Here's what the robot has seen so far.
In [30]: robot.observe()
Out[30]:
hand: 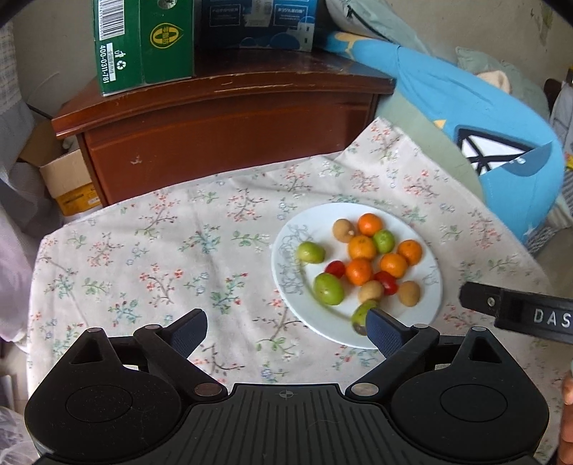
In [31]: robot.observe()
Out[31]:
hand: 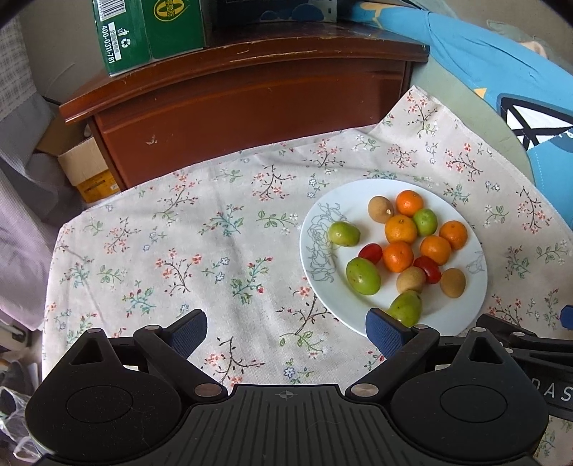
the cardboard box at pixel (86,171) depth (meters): 0.374
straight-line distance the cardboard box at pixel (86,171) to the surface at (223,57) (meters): 0.344
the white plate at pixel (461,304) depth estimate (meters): 0.211
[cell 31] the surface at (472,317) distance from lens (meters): 0.200
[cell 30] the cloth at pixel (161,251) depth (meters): 0.299
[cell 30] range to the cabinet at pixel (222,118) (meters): 0.323
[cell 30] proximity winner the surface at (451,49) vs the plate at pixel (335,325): plate at pixel (335,325)
